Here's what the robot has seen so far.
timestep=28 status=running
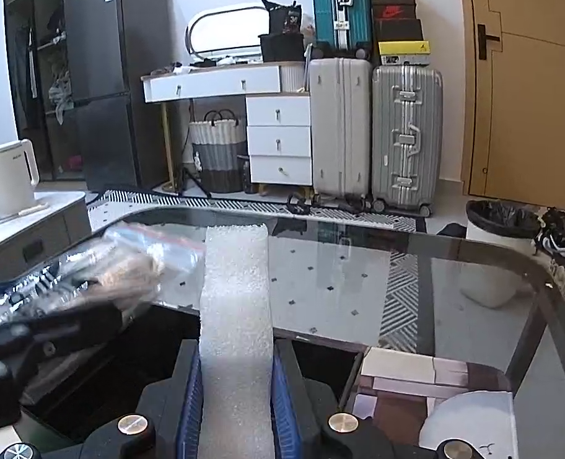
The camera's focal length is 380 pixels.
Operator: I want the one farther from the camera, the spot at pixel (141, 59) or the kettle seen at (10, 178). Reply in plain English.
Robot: The farther one is the spot at pixel (141, 59).
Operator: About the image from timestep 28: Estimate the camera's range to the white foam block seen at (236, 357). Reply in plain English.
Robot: Depth: 11.1 cm.
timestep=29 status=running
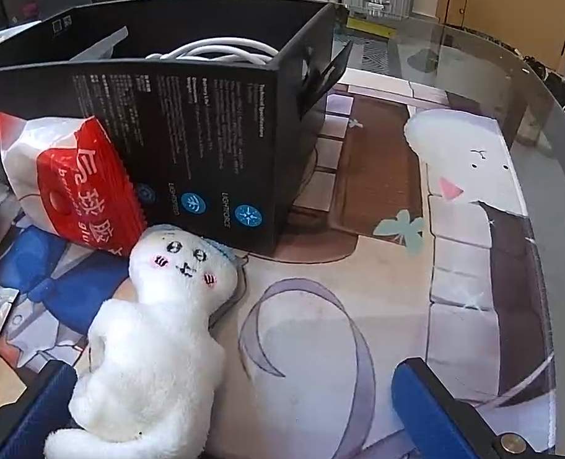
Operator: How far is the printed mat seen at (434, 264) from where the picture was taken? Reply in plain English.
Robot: 15.3 cm, roughly.
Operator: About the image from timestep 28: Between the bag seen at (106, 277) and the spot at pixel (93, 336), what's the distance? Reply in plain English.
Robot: Looks like 2.9 cm.
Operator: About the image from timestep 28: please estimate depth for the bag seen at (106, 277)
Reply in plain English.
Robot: It's roughly 16.1 cm from the lens.
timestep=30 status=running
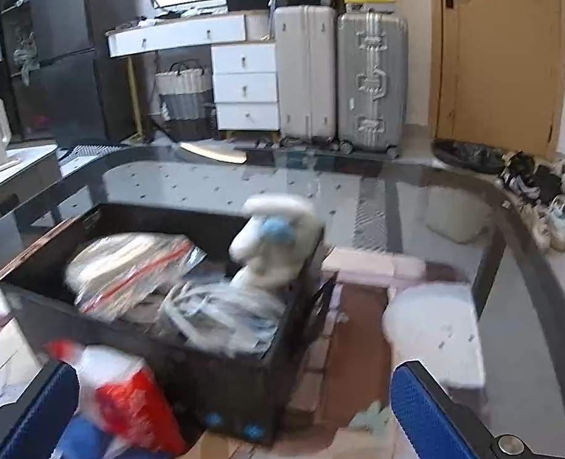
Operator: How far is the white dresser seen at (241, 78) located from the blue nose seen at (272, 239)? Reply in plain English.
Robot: ~189.0 cm
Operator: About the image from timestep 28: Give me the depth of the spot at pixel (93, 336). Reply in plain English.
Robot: The depth is 14.3 cm.
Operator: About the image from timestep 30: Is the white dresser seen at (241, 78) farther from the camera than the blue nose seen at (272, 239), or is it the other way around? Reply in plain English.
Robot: I'd go with the white dresser.
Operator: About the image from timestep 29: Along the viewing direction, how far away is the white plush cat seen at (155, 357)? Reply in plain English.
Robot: Depth: 8.2 cm.
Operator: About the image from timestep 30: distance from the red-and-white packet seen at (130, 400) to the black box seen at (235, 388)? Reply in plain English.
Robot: My estimate is 4.8 cm.
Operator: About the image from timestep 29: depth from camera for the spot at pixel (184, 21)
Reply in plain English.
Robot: That's 20.0 cm.
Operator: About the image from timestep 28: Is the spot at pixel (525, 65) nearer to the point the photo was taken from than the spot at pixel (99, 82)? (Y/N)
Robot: Y
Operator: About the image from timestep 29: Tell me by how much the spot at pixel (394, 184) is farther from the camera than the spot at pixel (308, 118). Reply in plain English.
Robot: Around 2.9 cm, I think.
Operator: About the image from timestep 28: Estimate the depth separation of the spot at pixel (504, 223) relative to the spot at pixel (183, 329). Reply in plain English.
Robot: Just about 90.9 cm.
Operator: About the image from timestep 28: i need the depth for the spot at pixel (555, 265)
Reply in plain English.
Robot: 121.7 cm or so.
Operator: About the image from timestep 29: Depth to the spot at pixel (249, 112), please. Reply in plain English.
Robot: 10.6 cm or so.
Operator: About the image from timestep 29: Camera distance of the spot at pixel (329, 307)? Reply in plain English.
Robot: Around 13.6 cm.
